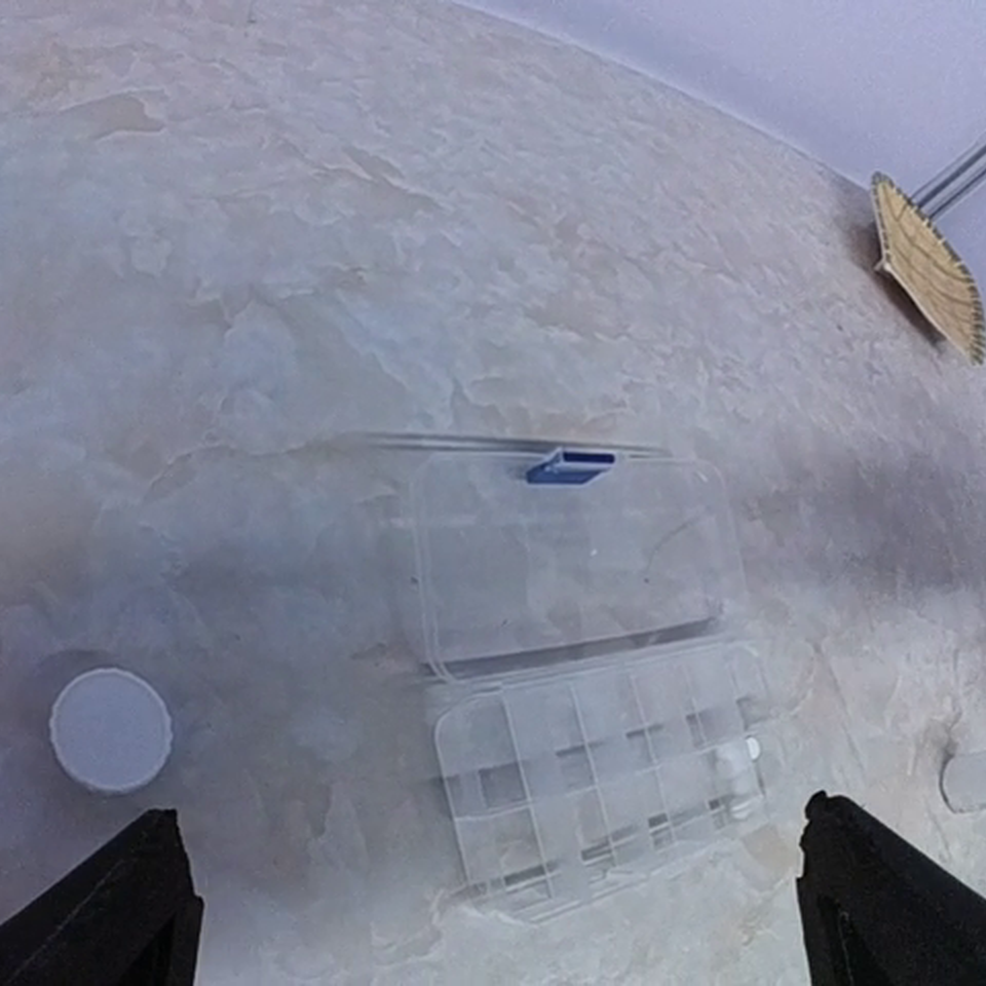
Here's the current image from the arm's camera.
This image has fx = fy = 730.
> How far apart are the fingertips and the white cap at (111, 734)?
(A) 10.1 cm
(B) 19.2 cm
A
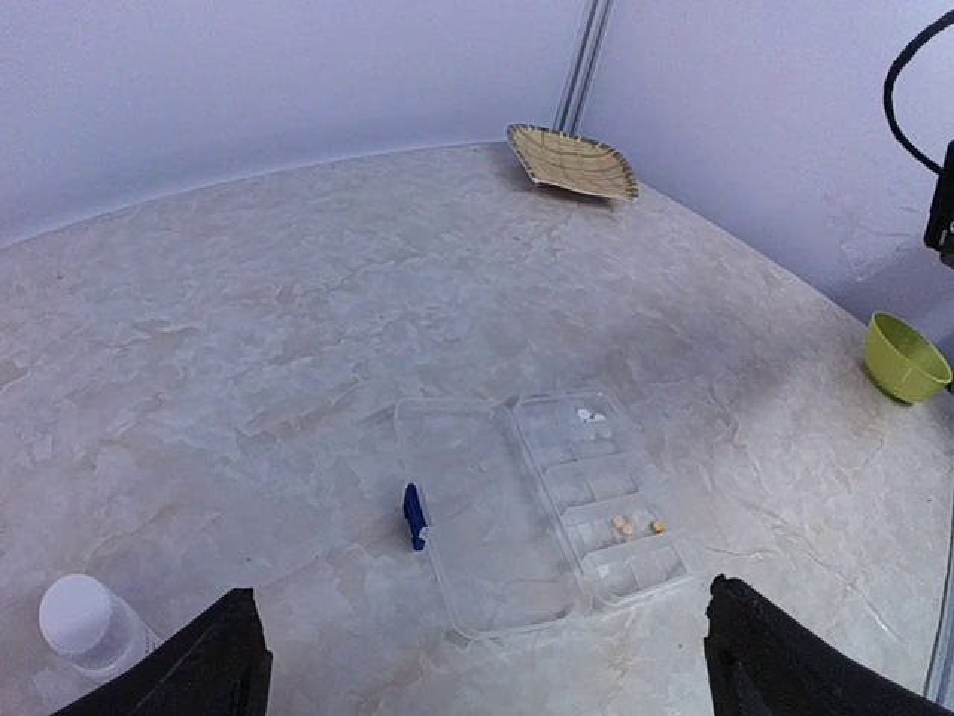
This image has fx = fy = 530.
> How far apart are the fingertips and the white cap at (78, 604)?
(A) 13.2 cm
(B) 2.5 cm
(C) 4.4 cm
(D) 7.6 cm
A
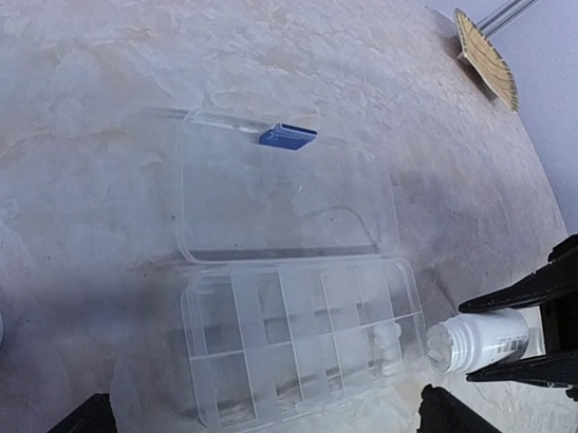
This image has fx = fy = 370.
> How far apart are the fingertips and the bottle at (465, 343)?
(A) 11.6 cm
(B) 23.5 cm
A
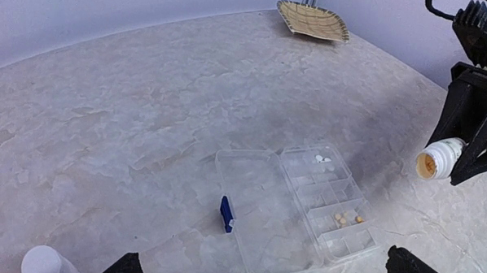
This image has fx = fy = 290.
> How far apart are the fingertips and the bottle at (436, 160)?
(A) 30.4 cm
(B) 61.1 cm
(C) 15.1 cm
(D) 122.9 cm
C
